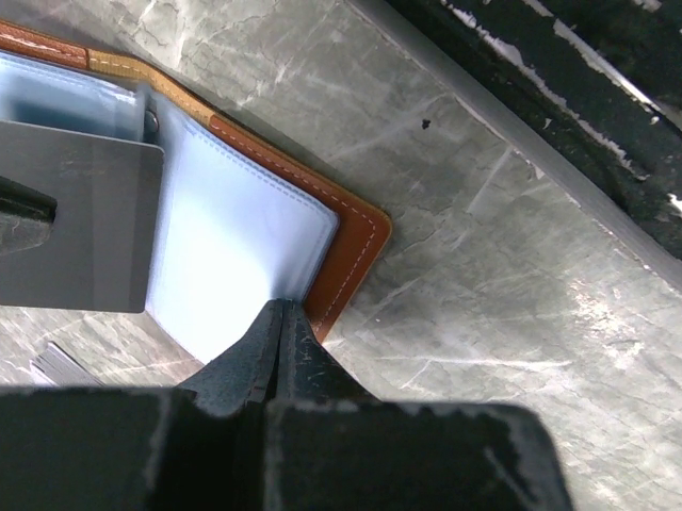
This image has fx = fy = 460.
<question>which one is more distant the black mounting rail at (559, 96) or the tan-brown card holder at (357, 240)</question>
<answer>tan-brown card holder</answer>
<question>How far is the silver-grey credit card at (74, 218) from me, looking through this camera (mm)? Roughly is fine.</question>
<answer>141</answer>
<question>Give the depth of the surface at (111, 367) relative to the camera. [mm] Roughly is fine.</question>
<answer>252</answer>
